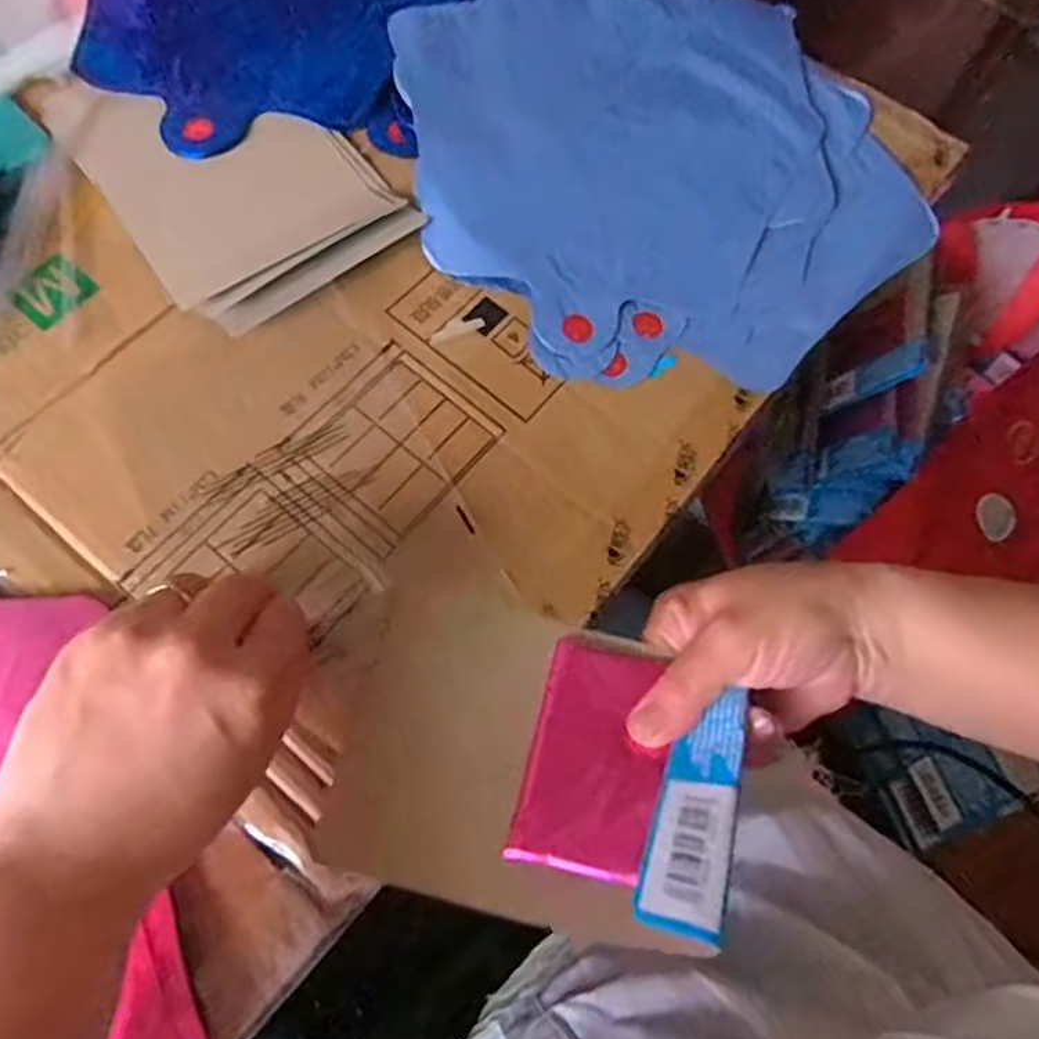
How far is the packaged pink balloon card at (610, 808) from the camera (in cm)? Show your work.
Edges: (736, 688), (675, 937)
Real size ≈ 9.6 cm
Apparent size = sqrt((736 - 675)^2 + (937 - 688)^2) = 256 px
Focal length ≈ 790 px
Depth = focal length * real size / apparent size = 790 * 9.6 / 256 = 29.6 cm
